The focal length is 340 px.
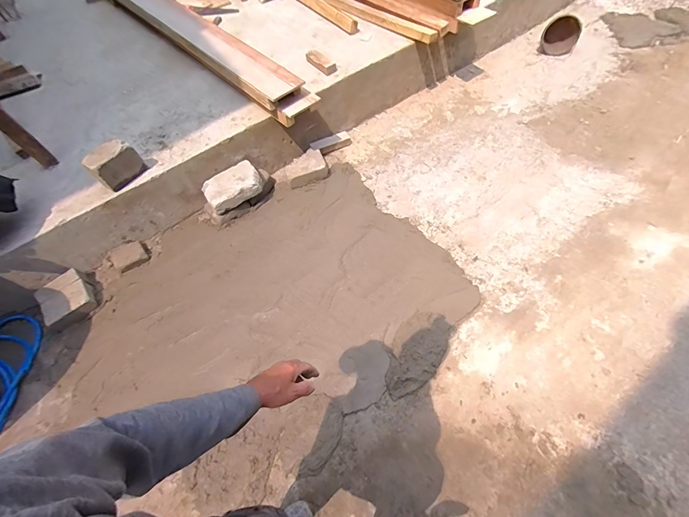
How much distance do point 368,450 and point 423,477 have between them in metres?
0.209

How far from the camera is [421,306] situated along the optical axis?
5.016 feet

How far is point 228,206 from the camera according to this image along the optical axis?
5.900ft

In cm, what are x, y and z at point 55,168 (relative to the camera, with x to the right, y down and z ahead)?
(-162.9, -50.6, 189.4)

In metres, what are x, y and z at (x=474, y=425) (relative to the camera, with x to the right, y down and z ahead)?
(0.484, 0.621, 1.251)

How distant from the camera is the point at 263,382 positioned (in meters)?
0.566

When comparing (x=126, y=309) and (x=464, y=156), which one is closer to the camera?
(x=126, y=309)

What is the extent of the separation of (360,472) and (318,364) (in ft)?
1.394

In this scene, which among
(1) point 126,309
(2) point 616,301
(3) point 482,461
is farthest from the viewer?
(1) point 126,309

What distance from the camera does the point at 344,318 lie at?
1.548 meters

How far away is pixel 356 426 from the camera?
1297 mm

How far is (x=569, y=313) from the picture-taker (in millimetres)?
1437

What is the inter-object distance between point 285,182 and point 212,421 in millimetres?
1695

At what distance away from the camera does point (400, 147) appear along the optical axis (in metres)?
2.163

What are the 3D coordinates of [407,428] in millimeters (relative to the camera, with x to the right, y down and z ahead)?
(237, 639, 1263)

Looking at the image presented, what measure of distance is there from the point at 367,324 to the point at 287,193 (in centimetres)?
92.6

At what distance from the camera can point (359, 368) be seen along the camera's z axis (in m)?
1.410

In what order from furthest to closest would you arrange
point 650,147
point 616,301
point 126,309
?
point 650,147, point 126,309, point 616,301

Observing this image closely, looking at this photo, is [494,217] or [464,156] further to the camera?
[464,156]

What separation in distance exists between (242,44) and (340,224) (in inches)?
47.31

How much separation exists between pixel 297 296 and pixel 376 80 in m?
1.491

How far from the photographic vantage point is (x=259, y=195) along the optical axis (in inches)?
75.01

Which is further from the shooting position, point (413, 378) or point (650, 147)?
point (650, 147)
